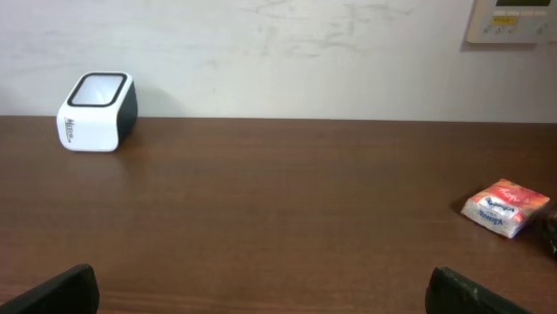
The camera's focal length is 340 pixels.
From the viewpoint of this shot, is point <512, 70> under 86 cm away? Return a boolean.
True
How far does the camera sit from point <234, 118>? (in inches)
About 24.8 in.
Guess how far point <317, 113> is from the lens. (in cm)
About 64.3 cm.
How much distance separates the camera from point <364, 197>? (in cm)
About 42.7 cm.
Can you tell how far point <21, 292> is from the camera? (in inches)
About 11.1 in.
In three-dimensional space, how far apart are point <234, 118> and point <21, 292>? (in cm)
About 42.2 cm.
